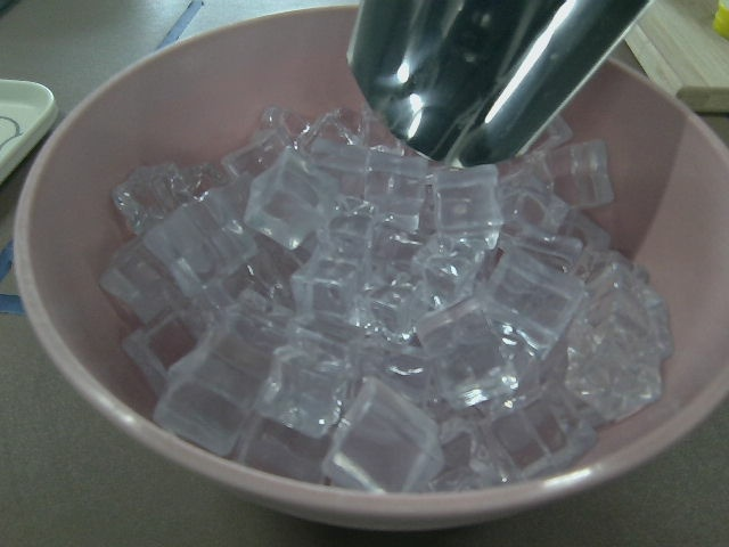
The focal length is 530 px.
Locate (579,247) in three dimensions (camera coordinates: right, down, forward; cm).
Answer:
(7.3, -1.0, 18.1)

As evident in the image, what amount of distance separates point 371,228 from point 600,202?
88mm

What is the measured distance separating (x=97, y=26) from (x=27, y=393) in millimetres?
327

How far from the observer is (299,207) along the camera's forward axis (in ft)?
0.59

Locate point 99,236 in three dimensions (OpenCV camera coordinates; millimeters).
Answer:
(-82, -12, 163)

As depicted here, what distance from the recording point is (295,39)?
0.21m

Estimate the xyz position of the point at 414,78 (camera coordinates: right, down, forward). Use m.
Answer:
(0.013, -0.055, 0.146)

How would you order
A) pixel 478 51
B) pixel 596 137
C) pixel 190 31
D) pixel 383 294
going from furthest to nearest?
pixel 190 31 > pixel 596 137 > pixel 383 294 > pixel 478 51

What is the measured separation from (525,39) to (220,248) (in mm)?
107

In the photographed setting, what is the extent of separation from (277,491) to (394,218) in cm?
11.8

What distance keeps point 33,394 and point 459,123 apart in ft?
0.61

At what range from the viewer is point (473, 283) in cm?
16.8

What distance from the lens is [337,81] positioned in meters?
0.22

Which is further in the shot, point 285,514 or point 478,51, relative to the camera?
point 285,514

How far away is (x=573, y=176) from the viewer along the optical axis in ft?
0.67

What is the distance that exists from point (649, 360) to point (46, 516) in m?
0.19

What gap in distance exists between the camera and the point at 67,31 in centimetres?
40.6

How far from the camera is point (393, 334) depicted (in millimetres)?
160

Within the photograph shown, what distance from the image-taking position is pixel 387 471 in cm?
11.3

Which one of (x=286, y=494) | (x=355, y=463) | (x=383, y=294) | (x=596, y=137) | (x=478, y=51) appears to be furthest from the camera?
(x=596, y=137)

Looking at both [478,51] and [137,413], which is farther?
[478,51]

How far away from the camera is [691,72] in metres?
0.35

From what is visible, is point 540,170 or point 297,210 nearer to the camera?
point 297,210
